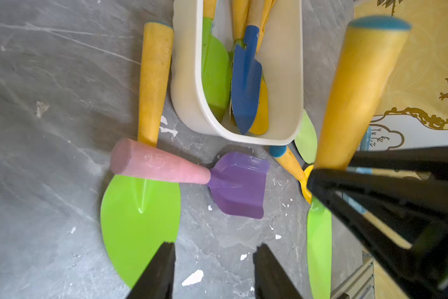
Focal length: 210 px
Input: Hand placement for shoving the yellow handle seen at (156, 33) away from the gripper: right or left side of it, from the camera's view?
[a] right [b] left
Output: [a]
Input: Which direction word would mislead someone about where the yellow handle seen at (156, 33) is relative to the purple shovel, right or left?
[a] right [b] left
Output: [a]
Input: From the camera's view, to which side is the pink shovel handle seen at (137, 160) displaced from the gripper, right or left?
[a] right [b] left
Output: [b]
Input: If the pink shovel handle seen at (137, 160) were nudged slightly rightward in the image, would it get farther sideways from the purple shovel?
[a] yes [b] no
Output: [b]
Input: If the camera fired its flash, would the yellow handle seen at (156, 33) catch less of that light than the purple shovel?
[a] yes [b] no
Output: [b]
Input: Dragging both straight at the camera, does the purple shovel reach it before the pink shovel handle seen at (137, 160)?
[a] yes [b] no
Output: [b]
